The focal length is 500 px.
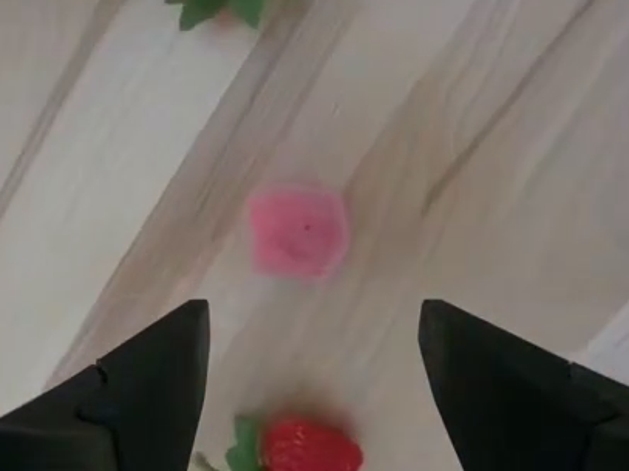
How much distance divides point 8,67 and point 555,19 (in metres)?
0.16

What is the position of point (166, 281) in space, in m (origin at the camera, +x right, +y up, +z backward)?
(-0.050, -0.016, -0.164)

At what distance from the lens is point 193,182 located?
0.514 ft

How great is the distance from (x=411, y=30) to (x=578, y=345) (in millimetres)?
111

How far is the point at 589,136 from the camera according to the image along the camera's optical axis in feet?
0.50

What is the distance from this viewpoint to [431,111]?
151 mm

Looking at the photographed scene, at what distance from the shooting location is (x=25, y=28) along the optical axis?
0.15 meters

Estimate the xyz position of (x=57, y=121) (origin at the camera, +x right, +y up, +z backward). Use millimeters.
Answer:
(-82, 37, -153)

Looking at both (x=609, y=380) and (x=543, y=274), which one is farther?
(x=543, y=274)

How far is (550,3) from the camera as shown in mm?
145

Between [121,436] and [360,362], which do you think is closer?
[121,436]

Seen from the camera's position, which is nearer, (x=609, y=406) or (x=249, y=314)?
(x=609, y=406)

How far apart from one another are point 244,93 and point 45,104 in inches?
2.54

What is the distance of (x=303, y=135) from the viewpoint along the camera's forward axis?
0.503 feet

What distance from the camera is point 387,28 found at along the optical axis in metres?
0.15

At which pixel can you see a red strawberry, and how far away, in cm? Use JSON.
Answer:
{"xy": [300, 464], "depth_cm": 15.1}

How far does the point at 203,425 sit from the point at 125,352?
110 mm

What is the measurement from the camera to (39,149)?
155mm
